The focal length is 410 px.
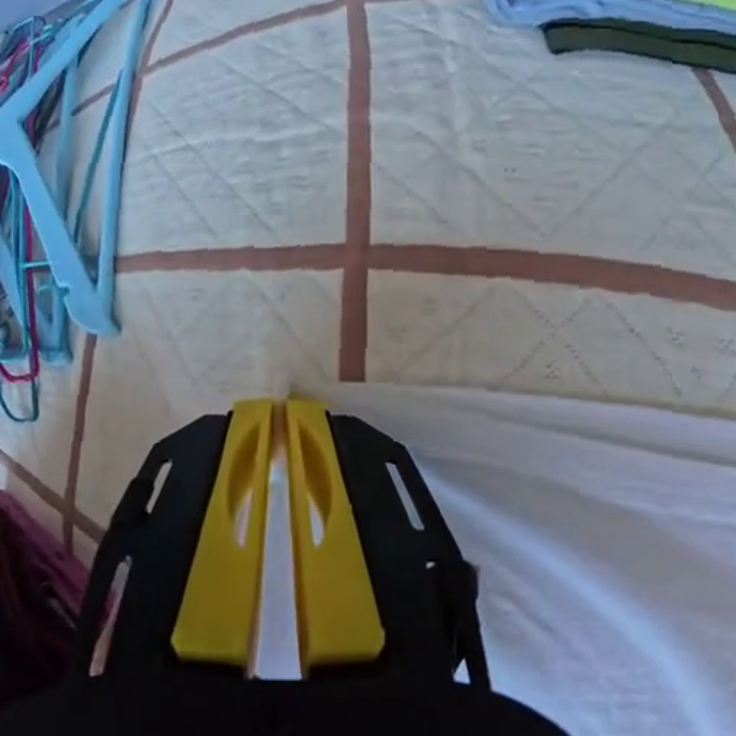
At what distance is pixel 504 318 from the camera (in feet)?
0.54

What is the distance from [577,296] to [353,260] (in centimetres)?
9.8

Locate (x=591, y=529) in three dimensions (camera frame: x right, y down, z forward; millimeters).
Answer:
(89, 57, 140)

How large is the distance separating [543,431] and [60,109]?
0.51 meters

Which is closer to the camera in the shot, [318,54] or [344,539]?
[344,539]

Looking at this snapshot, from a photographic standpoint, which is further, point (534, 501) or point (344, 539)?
point (534, 501)

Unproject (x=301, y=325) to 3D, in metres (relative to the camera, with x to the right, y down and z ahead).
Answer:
(-0.031, -0.020, 0.191)

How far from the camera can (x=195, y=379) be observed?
20.5 centimetres

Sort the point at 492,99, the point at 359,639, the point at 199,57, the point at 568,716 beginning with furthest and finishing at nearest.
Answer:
1. the point at 199,57
2. the point at 492,99
3. the point at 568,716
4. the point at 359,639

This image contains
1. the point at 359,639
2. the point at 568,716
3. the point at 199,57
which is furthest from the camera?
the point at 199,57

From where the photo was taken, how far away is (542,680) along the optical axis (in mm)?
131

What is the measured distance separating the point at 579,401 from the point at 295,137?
19.4cm

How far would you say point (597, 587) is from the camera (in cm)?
13.4

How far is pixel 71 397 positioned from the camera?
0.24 m

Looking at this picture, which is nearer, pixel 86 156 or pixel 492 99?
pixel 492 99

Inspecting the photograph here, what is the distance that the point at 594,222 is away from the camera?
0.524 ft

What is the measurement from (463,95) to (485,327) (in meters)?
0.12

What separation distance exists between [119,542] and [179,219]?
218mm

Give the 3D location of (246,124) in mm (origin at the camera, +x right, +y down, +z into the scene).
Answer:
(-67, -155, 224)

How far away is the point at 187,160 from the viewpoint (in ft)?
0.77

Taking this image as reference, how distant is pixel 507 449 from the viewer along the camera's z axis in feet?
0.51

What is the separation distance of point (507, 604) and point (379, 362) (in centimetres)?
11.3

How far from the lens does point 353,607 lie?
0.07 meters
